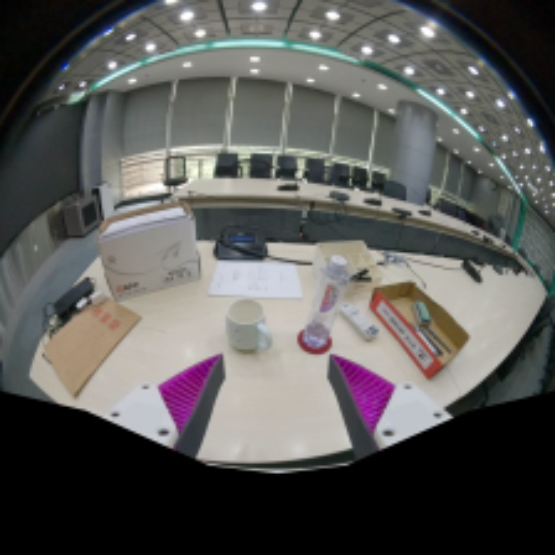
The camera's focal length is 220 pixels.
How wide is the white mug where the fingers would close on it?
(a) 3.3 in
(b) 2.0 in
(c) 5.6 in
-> a
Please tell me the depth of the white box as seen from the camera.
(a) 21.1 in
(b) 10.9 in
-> a
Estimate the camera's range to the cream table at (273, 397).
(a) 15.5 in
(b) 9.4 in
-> a
